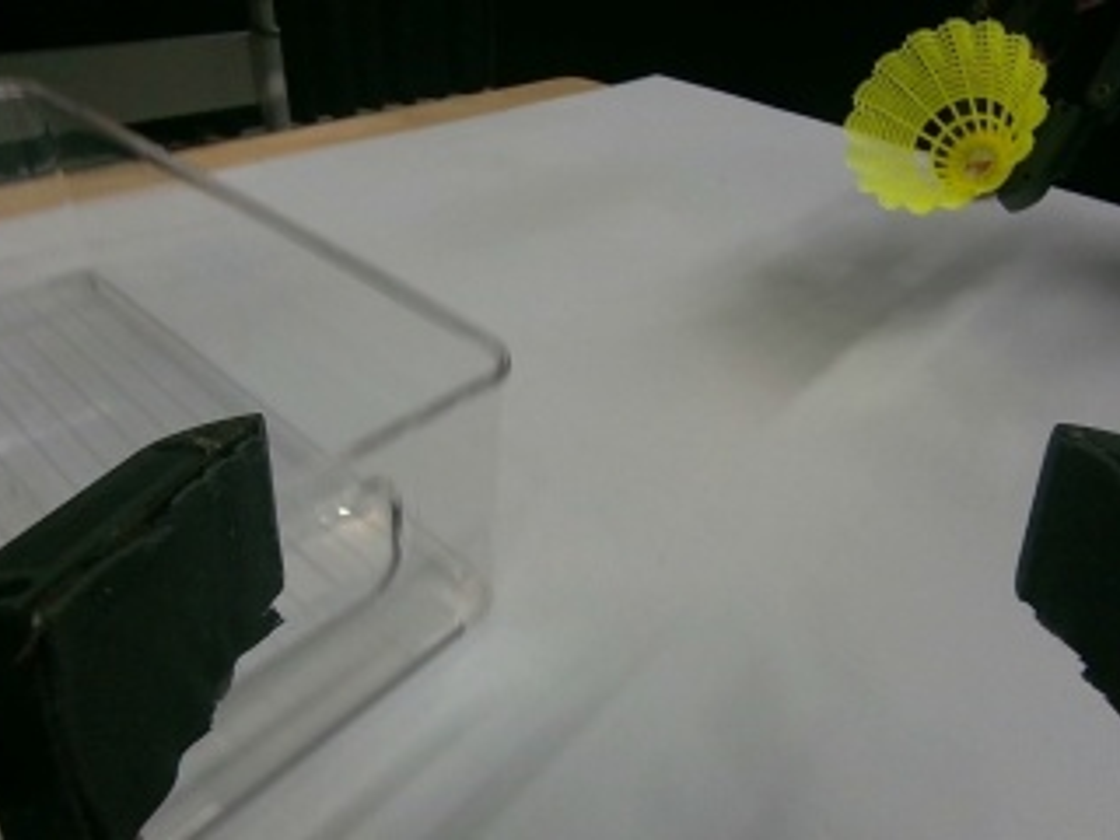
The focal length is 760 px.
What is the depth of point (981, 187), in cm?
26.0
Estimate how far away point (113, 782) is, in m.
0.06
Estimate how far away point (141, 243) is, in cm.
26.8
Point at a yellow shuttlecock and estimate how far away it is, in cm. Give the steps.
Pixel: (946, 117)
Endpoints: (879, 61), (1010, 166)
Apparent span = √((1010 - 879)² + (166 - 61)²) = 168 px
True span ≈ 5.7 cm
Depth = focal length × true span / apparent span = 760 × 5.7 / 168 = 25.8 cm
